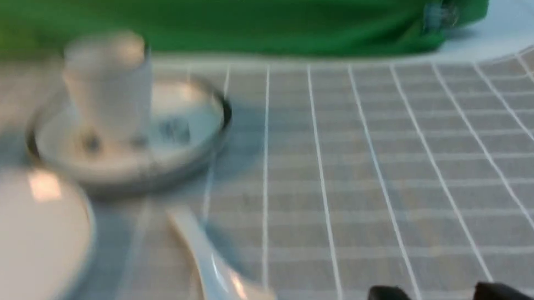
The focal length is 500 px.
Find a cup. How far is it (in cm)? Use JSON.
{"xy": [108, 76], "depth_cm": 41.4}
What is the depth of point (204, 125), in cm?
49.4
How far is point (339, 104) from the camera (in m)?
0.535
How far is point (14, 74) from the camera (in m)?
0.620
